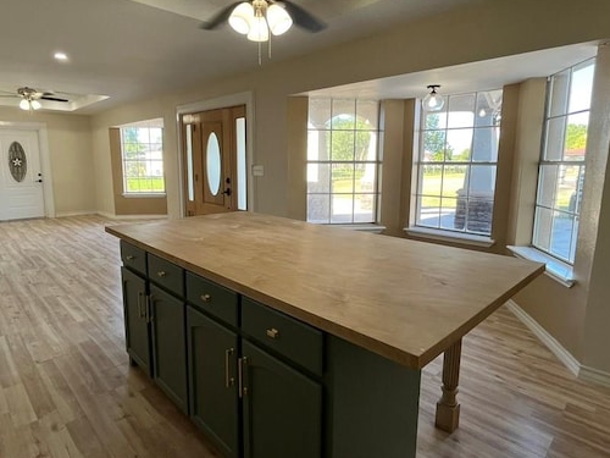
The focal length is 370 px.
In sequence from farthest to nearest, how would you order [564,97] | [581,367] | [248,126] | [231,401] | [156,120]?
[156,120] → [248,126] → [564,97] → [581,367] → [231,401]

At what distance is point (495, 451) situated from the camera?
1760 millimetres

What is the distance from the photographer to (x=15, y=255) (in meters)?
4.96

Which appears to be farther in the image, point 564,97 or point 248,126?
point 248,126

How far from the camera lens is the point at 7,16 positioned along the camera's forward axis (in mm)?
2543

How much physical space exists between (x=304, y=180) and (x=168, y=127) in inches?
113

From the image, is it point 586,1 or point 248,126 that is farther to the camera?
point 248,126

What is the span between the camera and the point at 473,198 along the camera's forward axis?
12.6 feet

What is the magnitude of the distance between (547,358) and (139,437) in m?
2.54

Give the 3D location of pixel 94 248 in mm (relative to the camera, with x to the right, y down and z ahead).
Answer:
(-3084, 282, 5390)

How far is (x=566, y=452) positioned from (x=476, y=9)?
259 cm

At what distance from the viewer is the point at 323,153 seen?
4194 millimetres

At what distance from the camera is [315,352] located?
1.08m

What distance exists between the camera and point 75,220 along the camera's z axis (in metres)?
7.71

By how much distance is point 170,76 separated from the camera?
447 centimetres

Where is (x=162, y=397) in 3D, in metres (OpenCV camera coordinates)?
(-0.80, 0.94, 2.11)

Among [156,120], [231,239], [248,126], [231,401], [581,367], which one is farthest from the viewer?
[156,120]

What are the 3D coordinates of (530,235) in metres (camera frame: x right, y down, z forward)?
(1.99, 0.05, 3.39)

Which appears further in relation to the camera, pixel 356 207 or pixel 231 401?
pixel 356 207

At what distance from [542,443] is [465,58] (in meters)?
2.32

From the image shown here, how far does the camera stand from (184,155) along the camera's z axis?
5.49 meters

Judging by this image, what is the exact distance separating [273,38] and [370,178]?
1.88m

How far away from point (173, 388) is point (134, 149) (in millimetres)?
7016
